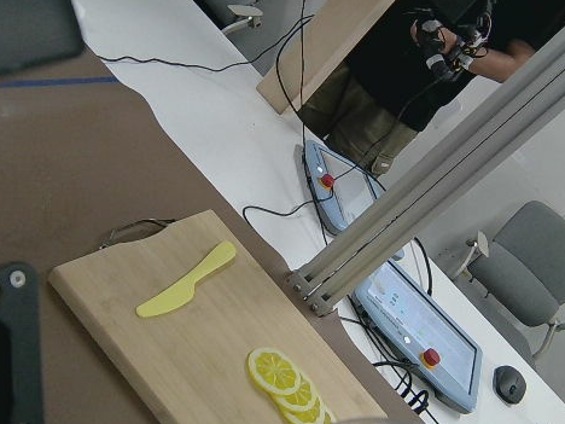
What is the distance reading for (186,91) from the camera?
1.131m

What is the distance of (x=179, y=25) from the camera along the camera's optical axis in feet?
4.321

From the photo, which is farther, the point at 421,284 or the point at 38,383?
the point at 421,284

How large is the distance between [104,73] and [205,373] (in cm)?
45.8

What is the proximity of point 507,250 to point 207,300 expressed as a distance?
2.000 meters

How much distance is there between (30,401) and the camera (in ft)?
0.583

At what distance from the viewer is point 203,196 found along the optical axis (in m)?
0.734

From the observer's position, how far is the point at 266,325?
0.616 meters

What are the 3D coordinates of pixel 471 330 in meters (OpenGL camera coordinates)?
(0.431, -0.270, -1.249)

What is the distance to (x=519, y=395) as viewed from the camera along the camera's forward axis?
113.1cm

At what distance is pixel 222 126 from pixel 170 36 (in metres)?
0.273

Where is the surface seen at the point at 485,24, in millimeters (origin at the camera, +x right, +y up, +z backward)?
(436, 402, -1166)

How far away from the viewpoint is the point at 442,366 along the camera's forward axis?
0.995m

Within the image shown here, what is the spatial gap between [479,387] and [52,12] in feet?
3.786

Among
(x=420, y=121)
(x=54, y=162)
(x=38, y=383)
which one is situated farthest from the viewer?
(x=420, y=121)

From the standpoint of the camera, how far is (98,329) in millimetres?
484

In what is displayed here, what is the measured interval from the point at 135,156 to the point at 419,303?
0.659 meters

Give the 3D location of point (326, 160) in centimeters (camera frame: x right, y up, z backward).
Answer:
(10.2, 12.0, -128.0)

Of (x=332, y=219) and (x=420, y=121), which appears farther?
(x=420, y=121)

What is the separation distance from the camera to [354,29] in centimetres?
124.1

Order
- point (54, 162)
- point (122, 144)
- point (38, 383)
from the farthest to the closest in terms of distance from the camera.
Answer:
point (122, 144) > point (54, 162) > point (38, 383)

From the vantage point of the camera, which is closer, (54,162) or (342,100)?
(54,162)

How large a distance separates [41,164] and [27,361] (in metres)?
0.453
